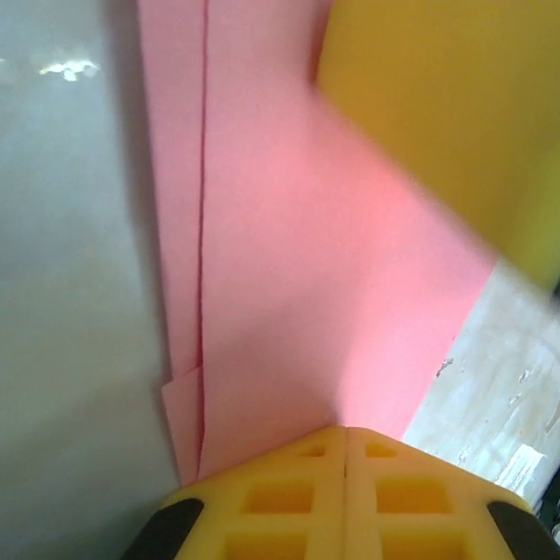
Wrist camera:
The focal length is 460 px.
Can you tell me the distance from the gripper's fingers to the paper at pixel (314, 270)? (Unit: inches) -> Roughly 1.7 inches.
